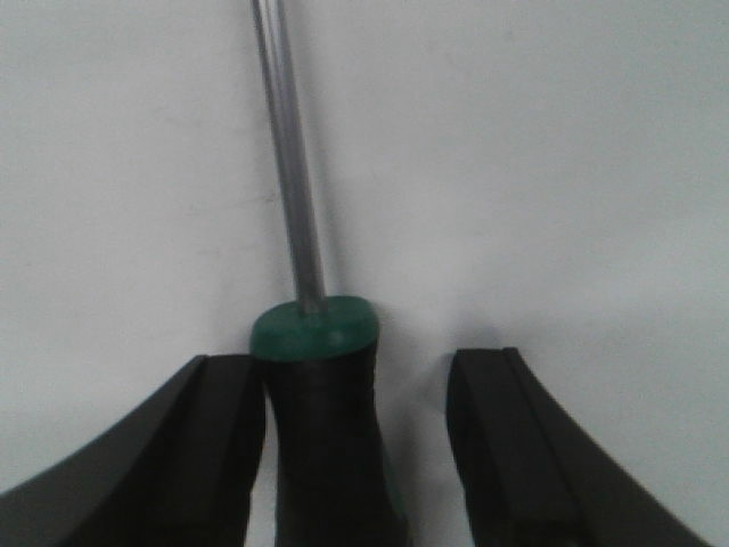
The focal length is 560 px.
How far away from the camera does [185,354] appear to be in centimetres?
12.6

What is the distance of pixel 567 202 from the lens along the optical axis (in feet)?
0.413

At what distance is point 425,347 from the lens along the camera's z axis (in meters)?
0.123

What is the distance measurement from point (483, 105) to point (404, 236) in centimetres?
3.3

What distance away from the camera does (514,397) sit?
95 millimetres

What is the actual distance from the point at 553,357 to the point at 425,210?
0.140ft

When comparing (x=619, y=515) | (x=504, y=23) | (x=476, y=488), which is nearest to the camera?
(x=619, y=515)

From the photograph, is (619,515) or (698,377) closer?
(619,515)

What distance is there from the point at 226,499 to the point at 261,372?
0.093 ft

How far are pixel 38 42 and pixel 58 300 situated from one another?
54 mm

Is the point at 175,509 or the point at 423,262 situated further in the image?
the point at 423,262

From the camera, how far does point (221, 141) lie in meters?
0.118

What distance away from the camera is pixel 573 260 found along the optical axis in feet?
0.415

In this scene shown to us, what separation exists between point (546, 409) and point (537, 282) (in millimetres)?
40

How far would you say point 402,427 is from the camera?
4.95 inches

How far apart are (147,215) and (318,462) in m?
0.063

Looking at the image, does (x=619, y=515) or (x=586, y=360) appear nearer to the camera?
(x=619, y=515)

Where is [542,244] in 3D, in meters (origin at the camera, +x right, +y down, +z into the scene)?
(0.042, -0.001, 0.125)

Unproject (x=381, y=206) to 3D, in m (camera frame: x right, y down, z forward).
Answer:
(0.006, -0.009, 0.123)

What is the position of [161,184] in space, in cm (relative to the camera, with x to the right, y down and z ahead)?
(-4.1, -1.4, 12.1)

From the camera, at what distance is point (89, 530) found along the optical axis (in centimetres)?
6.0

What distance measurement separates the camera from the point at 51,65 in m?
0.116

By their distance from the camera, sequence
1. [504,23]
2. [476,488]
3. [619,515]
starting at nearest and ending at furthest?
[619,515], [476,488], [504,23]
